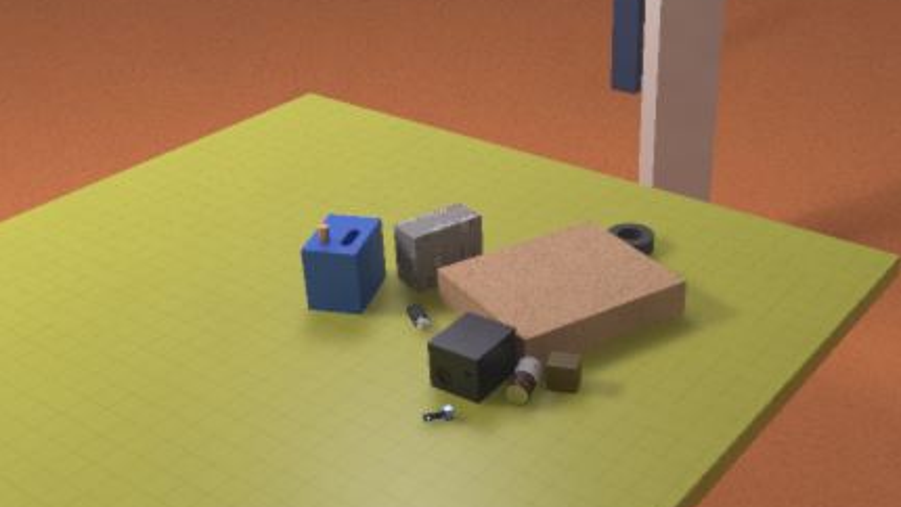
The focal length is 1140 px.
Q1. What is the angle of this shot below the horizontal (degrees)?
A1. 28

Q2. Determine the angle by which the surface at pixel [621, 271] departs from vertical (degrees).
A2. 90

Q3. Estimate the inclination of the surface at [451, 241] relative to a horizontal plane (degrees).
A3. 90

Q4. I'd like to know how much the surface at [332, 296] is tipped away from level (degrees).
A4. 90

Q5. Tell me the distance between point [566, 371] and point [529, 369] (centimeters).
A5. 4

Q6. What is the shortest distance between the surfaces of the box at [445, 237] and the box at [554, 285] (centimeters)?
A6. 3

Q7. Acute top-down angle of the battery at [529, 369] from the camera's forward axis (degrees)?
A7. 21

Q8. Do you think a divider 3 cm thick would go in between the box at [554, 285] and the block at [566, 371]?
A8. no

